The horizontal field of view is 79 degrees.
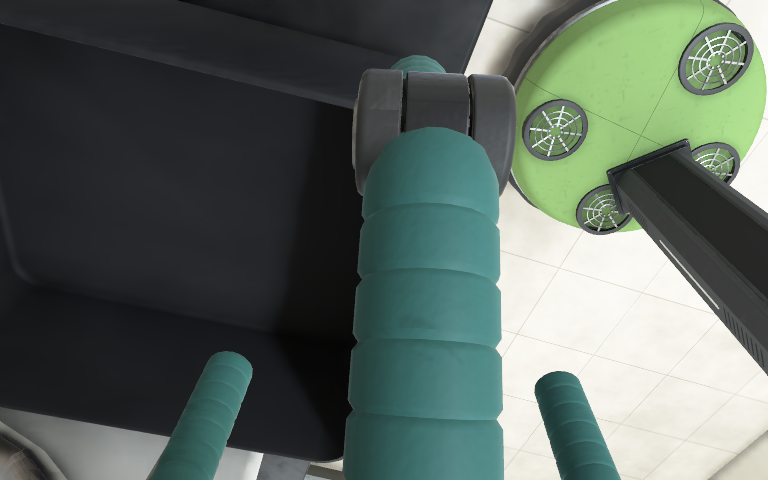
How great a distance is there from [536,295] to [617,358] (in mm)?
437

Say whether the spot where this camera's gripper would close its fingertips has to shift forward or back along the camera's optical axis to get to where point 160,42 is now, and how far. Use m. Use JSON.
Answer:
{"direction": "forward", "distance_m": 0.104}

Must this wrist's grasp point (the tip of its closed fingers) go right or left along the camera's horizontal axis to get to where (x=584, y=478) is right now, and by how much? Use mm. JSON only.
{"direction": "right", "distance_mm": 44}

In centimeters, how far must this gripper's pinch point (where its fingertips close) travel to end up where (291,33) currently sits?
26.2

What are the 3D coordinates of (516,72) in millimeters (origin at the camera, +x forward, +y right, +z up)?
(1065, 301, 380)

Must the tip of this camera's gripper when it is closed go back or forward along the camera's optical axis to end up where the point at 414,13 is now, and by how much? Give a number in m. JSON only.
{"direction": "forward", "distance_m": 0.204}

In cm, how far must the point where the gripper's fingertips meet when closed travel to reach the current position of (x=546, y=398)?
5.2

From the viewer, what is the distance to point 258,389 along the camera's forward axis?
42.8 centimetres

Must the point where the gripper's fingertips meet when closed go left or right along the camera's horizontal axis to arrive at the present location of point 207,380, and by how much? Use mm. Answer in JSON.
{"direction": "left", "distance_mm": 54}

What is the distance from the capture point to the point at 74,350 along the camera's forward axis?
0.418 metres

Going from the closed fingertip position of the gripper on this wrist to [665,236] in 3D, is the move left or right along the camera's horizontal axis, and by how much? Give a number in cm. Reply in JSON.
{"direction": "right", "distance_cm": 51.5}

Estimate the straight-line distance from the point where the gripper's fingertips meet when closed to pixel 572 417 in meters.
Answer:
0.056

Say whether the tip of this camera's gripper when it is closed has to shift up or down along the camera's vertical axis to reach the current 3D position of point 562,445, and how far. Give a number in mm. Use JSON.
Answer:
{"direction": "down", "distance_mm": 37}

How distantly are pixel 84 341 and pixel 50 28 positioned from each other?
1.011 feet

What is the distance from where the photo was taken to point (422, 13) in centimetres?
33.4

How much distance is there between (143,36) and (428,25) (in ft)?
0.626

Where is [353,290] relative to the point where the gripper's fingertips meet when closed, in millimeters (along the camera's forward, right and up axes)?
(331, -34, -33)

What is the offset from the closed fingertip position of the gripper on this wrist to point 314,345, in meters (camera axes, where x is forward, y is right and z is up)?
(0.359, -0.077, -0.093)

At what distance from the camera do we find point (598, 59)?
3.101ft

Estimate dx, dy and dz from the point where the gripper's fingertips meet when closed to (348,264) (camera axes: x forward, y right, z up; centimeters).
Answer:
(31.5, -3.8, -0.7)
